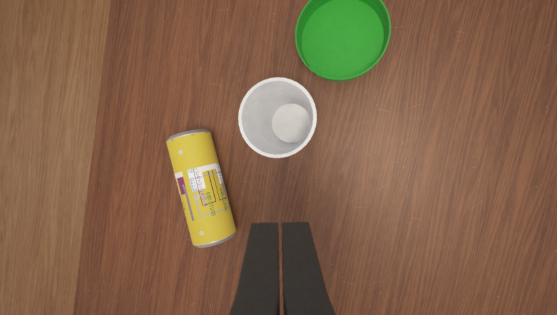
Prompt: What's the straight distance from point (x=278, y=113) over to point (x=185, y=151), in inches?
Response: 5

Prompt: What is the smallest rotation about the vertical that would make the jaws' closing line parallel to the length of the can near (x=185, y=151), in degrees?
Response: 76

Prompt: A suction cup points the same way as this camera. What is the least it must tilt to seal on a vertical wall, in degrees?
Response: 78

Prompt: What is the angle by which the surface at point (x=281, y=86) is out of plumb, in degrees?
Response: 8

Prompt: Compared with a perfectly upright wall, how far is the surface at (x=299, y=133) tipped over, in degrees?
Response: 90

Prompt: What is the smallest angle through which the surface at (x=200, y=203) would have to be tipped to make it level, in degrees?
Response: 15

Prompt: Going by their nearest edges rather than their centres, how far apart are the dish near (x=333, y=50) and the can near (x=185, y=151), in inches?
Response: 5

